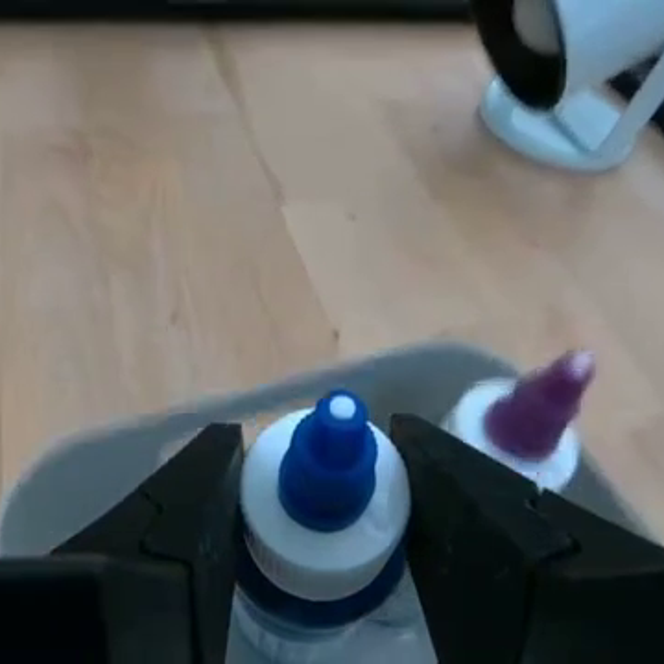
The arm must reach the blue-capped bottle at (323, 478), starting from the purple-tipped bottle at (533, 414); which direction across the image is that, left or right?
left
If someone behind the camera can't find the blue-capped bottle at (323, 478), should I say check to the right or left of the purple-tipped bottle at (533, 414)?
left
